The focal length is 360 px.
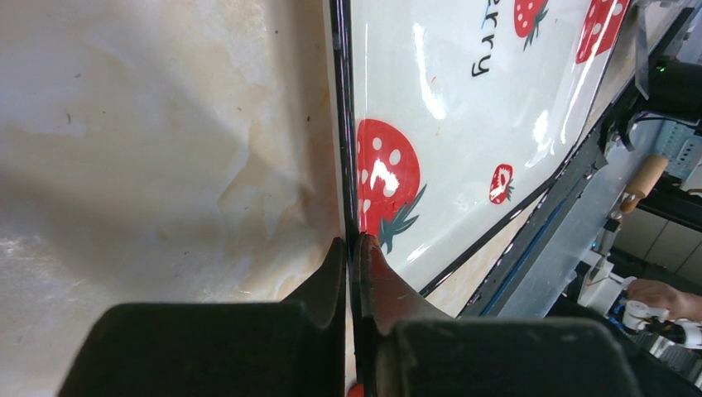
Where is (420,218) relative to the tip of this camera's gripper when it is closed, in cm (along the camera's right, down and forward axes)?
(3.5, -0.8, 5.1)

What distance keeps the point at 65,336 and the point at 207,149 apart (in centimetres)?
6.5

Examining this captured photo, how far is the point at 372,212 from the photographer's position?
0.17 m

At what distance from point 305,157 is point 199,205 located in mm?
39

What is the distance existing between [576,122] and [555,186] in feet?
0.28

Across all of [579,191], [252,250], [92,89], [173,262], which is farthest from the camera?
[579,191]

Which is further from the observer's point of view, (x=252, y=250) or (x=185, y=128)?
(x=252, y=250)

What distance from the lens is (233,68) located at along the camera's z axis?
9.8cm

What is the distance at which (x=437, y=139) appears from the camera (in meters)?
0.18

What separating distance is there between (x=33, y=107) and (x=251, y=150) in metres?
0.05

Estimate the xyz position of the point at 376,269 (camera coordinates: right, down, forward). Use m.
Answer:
(0.006, 0.022, 0.109)

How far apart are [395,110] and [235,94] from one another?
67 mm

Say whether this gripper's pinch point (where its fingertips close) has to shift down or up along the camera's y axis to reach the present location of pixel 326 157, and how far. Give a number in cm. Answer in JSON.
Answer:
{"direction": "up", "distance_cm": 3.5}

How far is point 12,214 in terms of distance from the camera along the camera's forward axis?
0.08m

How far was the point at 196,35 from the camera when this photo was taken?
0.288 ft

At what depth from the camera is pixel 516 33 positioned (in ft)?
0.60

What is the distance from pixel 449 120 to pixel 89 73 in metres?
0.14

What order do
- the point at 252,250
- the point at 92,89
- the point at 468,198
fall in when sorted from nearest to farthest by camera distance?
1. the point at 92,89
2. the point at 252,250
3. the point at 468,198

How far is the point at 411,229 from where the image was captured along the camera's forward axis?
7.85 inches

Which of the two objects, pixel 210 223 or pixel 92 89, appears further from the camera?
pixel 210 223

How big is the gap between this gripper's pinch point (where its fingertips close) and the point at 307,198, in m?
0.03

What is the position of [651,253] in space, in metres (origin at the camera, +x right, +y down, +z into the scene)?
(3.216, 0.600, 3.852)

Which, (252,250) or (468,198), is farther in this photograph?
(468,198)

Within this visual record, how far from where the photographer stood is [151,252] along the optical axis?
0.344 ft

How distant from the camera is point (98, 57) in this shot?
77 mm

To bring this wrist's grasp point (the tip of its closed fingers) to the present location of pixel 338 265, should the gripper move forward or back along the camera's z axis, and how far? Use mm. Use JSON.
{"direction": "back", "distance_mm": 38}

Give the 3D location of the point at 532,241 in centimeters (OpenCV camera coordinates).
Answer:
(20.8, 5.0, 42.2)
